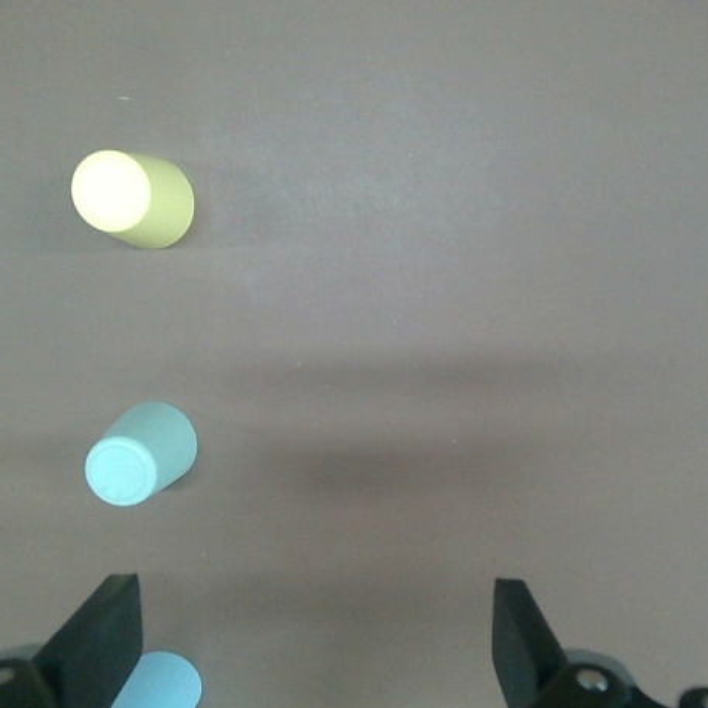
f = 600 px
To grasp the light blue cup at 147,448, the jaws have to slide left.
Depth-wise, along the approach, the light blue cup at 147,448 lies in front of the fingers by 29.5 cm.
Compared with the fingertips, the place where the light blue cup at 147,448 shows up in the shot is higher.
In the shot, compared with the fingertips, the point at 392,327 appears higher.
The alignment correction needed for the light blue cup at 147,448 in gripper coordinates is 15.2 cm to the left and 3.1 cm down.
